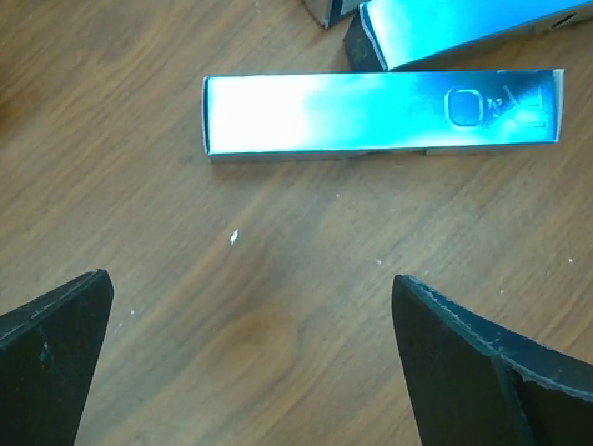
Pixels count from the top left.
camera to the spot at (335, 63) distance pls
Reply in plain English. I'd say 30.2 cm.
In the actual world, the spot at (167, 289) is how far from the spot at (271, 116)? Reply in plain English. Roughly 11.9 cm.
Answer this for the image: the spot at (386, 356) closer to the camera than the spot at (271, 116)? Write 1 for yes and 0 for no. 0
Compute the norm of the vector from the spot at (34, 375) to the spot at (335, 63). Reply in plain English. Looks like 25.5 cm.
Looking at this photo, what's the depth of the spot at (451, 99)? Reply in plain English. Somewhere near 25.5 cm.
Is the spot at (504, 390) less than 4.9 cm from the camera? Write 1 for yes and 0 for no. 0
